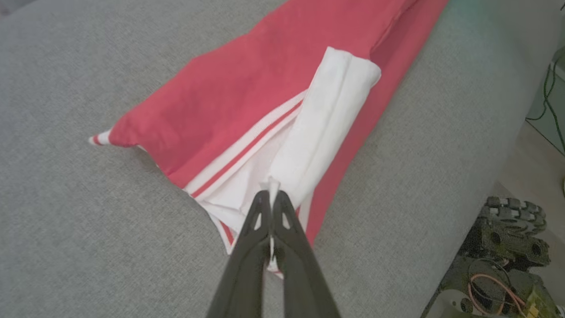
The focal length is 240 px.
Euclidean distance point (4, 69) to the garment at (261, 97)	0.23 m
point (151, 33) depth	0.22 m
